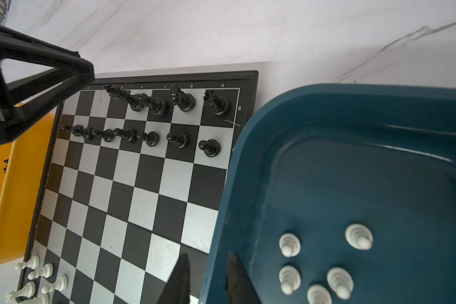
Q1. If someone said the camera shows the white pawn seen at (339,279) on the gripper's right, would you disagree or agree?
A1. agree

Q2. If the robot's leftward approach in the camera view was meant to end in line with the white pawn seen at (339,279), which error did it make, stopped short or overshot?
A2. overshot

